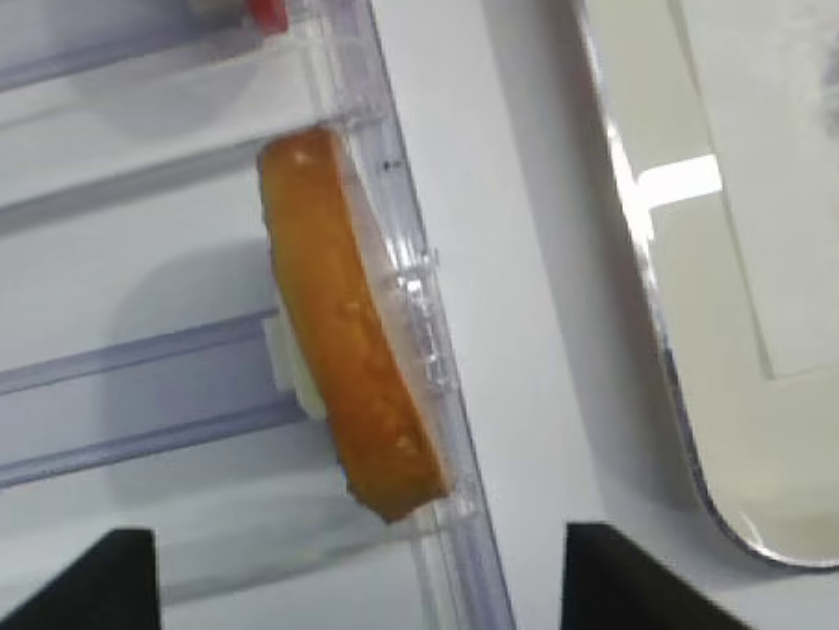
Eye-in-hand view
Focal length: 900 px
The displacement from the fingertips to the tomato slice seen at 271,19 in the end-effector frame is 0.8 inches left, 2.8 inches up and 5.8 inches forward.
